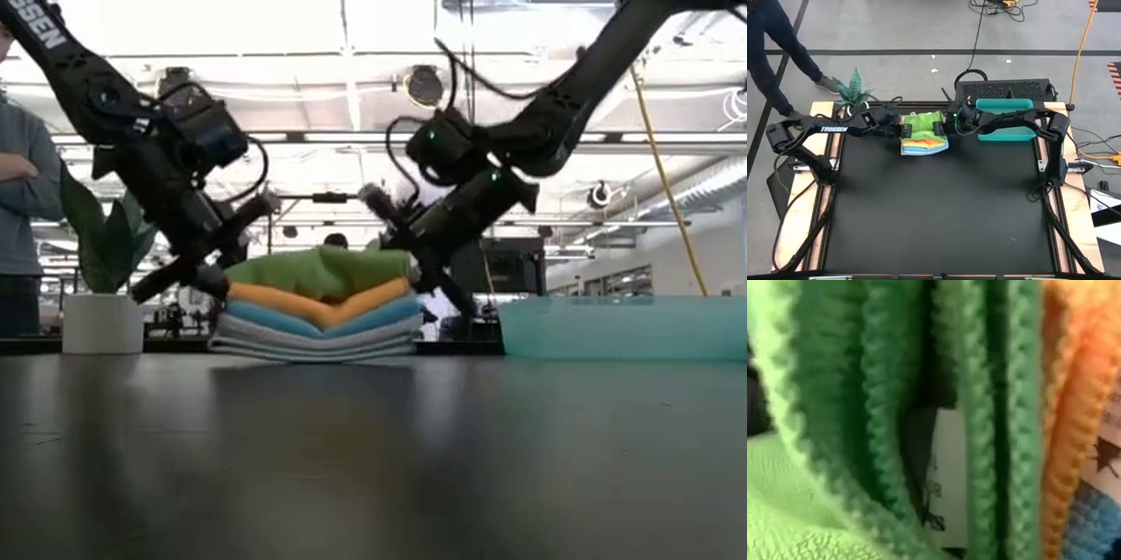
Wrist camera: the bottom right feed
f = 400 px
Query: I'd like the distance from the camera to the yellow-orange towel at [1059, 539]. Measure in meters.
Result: Its depth is about 0.070 m.
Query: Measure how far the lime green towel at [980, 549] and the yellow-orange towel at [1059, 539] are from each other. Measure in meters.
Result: That's roughly 0.015 m.
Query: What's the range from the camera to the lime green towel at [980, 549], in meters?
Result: I'd estimate 0.073 m.
